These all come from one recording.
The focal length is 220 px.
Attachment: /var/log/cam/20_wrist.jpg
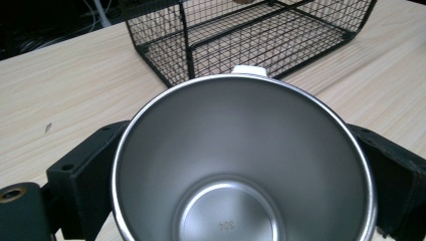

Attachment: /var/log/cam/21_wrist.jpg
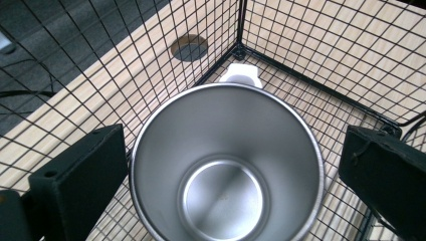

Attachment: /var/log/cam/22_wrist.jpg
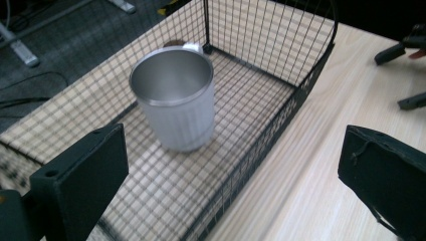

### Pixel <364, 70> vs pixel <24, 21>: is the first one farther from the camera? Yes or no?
no

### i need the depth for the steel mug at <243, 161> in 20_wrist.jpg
about 10.2 centimetres

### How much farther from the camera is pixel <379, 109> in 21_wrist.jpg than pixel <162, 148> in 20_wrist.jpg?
14.5 centimetres

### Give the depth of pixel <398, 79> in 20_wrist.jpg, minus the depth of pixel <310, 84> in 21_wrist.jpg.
5.0 centimetres

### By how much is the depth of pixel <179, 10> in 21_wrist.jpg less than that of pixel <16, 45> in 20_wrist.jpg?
120.1 centimetres

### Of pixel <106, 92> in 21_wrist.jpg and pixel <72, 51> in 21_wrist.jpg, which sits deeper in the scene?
pixel <72, 51> in 21_wrist.jpg

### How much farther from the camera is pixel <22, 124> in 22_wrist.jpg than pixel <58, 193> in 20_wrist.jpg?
27.2 centimetres

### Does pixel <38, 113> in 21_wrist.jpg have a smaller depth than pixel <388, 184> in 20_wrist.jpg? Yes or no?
no

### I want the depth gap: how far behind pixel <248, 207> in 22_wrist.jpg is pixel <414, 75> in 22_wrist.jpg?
about 10.9 centimetres

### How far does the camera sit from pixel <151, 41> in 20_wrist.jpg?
about 37.2 centimetres

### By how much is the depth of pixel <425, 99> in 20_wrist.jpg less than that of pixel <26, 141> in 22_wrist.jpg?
4.3 centimetres

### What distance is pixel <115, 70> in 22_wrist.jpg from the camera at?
about 39.2 centimetres

